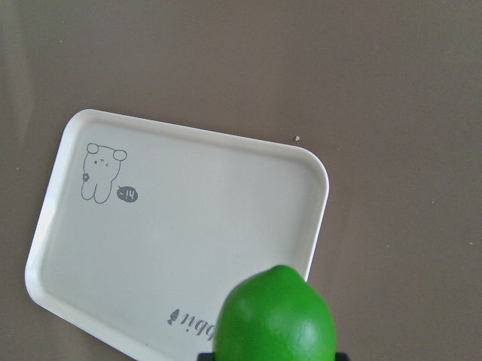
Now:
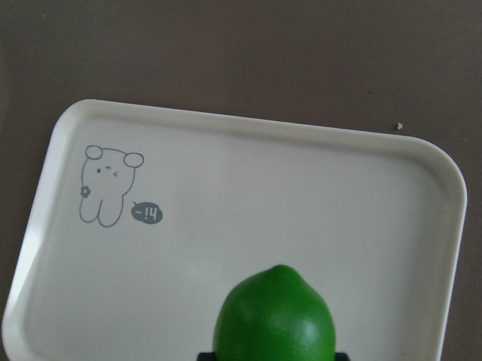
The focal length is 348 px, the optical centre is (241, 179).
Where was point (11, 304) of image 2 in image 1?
[32, 255]
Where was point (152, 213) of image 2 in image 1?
[131, 195]
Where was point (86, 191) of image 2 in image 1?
[86, 177]
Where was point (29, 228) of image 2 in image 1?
[46, 202]
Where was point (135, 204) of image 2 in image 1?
[119, 187]
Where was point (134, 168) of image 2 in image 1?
[120, 161]
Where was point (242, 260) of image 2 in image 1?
[188, 230]
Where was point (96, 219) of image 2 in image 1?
[92, 198]
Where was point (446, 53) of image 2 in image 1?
[332, 87]
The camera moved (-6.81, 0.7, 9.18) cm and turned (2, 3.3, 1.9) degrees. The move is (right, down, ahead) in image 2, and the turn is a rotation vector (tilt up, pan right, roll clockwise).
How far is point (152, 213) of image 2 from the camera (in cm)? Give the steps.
Same point in image 1: (131, 195)
Lens distortion: small
Without the rotation = (131, 195) rotated by (-2, -3.3, -1.9) degrees = (109, 212)
Disparity in x = 109 − 152 = -43 px
Pixels from centre = 109 − 241 = -132 px
Depth = (focal length × move right − pixels from centre × move ahead) ÷ disparity = (348 × (-6.81) − (-132) × 9.18) ÷ (-43) = (-2369.88 − (-1211.76)) ÷ (-43) = -1158.12 ÷ (-43) = 26.9 cm
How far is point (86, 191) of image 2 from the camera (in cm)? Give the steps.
Same point in image 1: (86, 177)
Lens distortion: small
Without the rotation = (86, 177) rotated by (-2, -3.3, -1.9) degrees = (61, 195)
Disparity in x = 61 − 86 = -25 px
Pixels from centre = 61 − 241 = -180 px
Depth = (focal length × move right − pixels from centre × move ahead) ÷ disparity = (348 × (-6.81) − (-180) × 9.18) ÷ (-25) = (-2369.88 − (-1652.4)) ÷ (-25) = -717.48 ÷ (-25) = 28.7 cm
